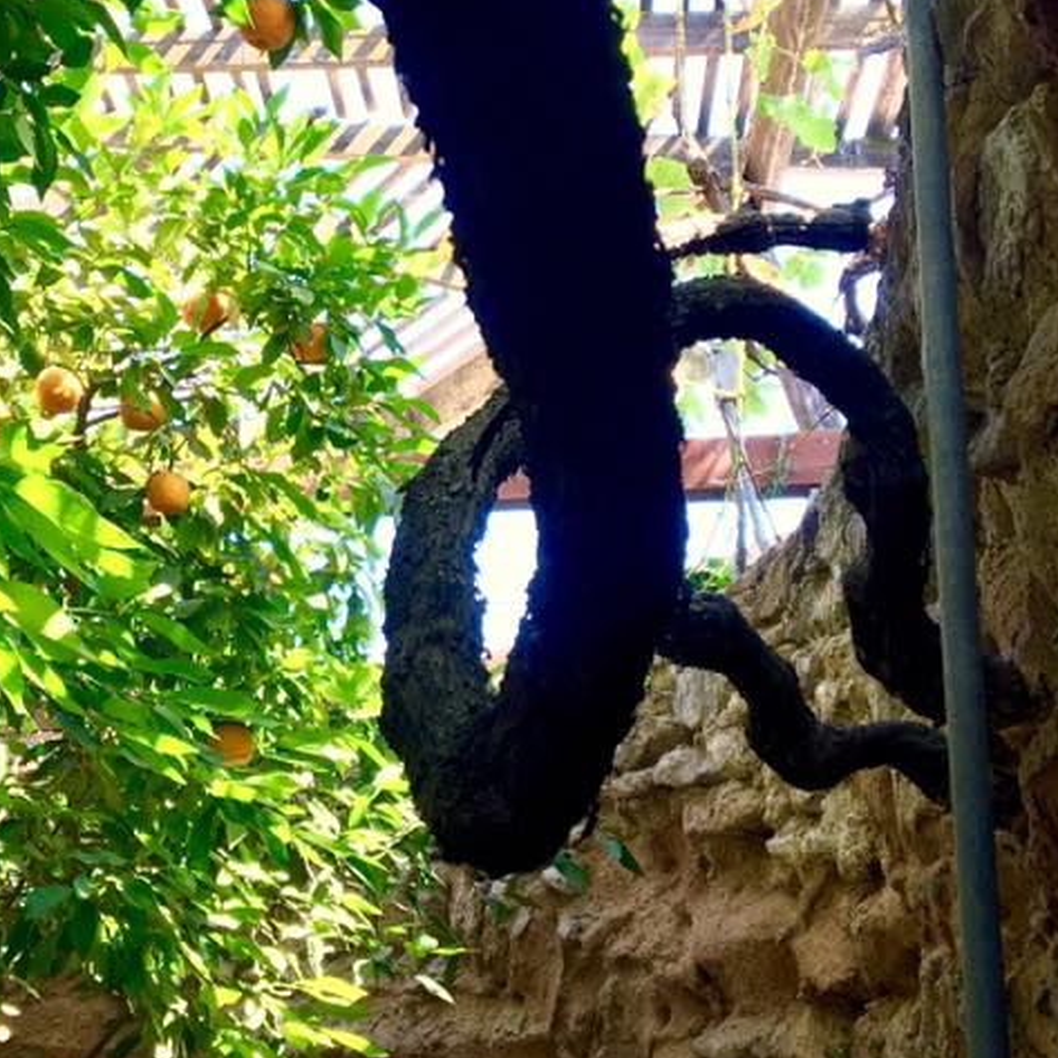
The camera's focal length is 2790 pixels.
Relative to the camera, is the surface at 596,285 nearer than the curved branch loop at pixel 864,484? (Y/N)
Y
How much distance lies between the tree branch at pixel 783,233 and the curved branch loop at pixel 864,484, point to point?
0.45 meters
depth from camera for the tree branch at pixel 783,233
4.28 meters
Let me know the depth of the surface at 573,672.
3.52 meters
